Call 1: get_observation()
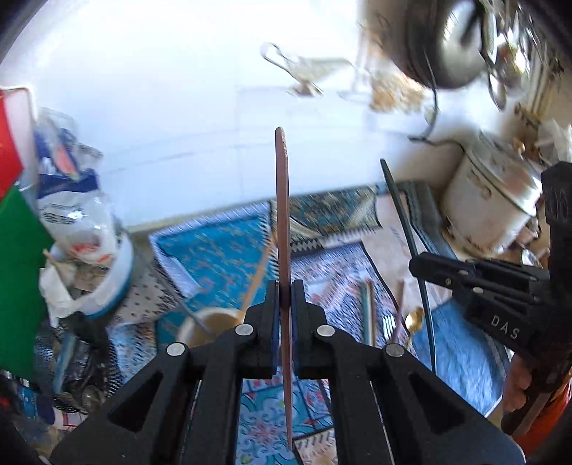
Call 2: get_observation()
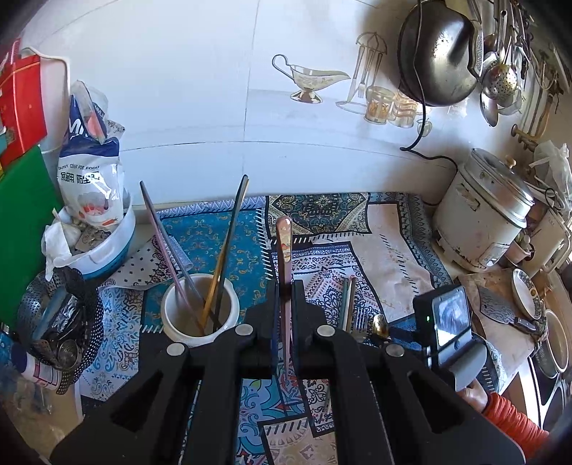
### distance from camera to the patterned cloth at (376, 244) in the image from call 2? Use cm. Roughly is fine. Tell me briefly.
That's 46 cm.

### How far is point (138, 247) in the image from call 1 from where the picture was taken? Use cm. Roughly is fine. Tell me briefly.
Maybe 36 cm.

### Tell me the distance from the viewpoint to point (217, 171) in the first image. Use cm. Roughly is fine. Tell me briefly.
Point (217, 171) in the first image sits about 34 cm away.

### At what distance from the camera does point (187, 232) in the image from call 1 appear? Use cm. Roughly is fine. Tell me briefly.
39 cm from the camera.

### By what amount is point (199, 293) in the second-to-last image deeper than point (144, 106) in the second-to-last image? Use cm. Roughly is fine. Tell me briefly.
12 cm.

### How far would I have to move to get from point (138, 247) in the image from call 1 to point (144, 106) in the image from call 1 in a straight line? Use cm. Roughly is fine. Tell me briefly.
Straight line: 26 cm.

